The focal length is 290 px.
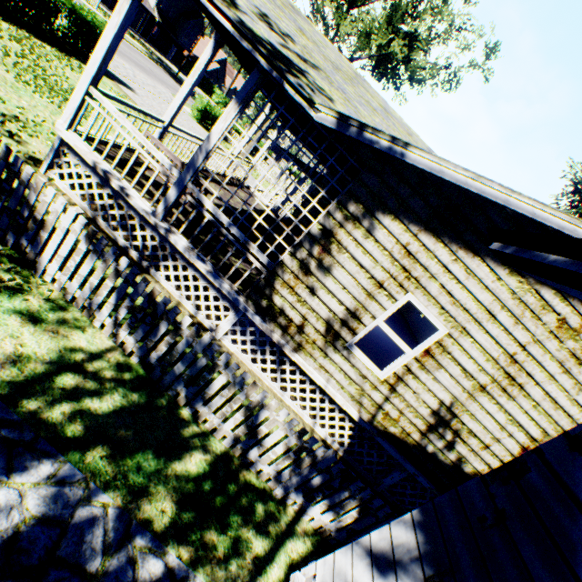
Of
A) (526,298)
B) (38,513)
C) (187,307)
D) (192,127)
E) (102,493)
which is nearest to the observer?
(38,513)

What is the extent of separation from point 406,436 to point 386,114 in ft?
26.0

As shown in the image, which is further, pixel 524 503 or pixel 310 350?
pixel 310 350

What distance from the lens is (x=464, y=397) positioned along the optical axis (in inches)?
222

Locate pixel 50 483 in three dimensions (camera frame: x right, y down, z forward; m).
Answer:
(-2.39, 1.91, 2.89)

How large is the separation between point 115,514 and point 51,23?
18199 millimetres

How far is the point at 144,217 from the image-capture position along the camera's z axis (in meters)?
6.01

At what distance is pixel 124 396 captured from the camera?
4027 mm

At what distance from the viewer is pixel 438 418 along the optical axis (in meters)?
5.85

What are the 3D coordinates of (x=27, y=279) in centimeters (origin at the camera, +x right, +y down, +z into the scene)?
(-375, -16, 414)

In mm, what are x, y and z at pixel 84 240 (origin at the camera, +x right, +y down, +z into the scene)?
(-2869, -700, 4035)

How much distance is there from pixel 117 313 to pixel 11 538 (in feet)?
8.27

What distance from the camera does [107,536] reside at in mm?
2920

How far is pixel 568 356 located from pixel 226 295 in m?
6.29

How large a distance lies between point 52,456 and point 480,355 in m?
6.44

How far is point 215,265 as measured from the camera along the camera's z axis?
6.43 m

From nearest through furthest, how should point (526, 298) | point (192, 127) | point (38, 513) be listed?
point (38, 513) → point (526, 298) → point (192, 127)

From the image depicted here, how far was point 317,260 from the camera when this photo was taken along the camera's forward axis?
17.9 ft

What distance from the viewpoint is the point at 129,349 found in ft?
14.4

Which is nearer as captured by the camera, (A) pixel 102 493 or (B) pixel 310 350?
(A) pixel 102 493

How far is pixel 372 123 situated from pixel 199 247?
14.4 feet

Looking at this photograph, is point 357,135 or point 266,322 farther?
point 266,322

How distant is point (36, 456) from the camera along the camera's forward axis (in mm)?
2959
